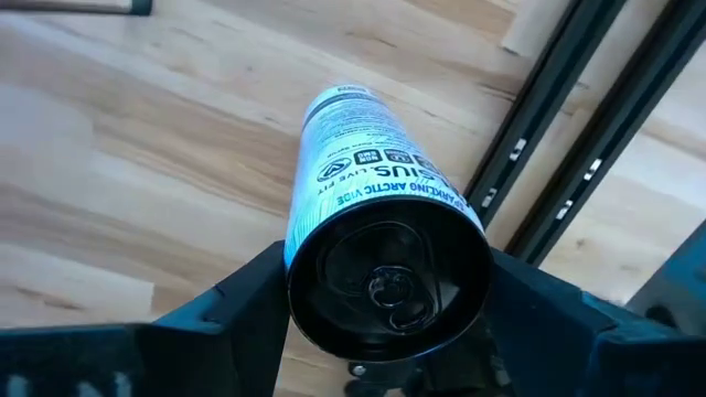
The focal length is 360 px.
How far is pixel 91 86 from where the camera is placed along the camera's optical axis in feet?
0.757

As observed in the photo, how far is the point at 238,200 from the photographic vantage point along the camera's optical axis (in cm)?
26.8

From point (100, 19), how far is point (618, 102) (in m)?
0.323

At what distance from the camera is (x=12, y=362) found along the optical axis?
3.4cm

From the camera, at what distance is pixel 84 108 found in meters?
0.237

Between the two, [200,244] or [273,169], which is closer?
[273,169]

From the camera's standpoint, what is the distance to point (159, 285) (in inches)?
11.95

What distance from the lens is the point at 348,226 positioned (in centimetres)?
8.6

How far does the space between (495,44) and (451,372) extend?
214 mm

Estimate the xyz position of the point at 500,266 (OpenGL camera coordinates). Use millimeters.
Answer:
(36, -17, -93)

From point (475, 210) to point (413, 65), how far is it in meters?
0.108

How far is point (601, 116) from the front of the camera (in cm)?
23.4

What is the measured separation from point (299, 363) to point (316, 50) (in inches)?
11.15

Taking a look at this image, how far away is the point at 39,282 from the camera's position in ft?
0.985

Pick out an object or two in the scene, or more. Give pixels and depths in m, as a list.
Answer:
- slim white can (370, 210): 0.085 m

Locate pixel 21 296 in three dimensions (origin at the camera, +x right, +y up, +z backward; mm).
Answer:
(-291, -84, -306)

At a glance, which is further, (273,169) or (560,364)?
(273,169)

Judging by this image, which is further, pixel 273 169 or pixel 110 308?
pixel 110 308
